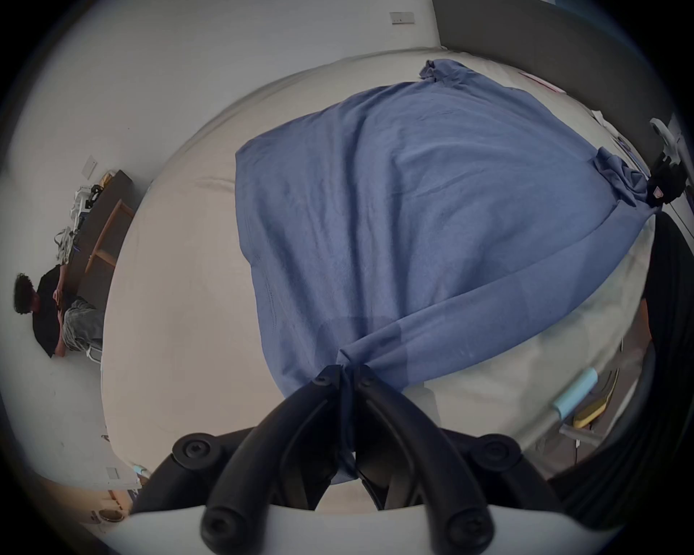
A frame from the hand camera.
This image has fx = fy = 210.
Q1. In this picture, how far from the camera is the spot at (295, 275) (inches)? Return JSON.
A1. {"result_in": 6.7}

Q2. Please identify which of the spot at (312, 246) and the spot at (345, 152) is nearest the camera. Return JSON.
A2. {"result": "spot at (312, 246)"}

Q3. What is the depth value of the spot at (299, 402) (inches)? Return JSON.
A3. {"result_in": 2.8}

Q4. What is the Euclidean distance between the spot at (295, 275) and the spot at (312, 246) (inches)? Return JSON.
A4. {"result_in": 1.2}

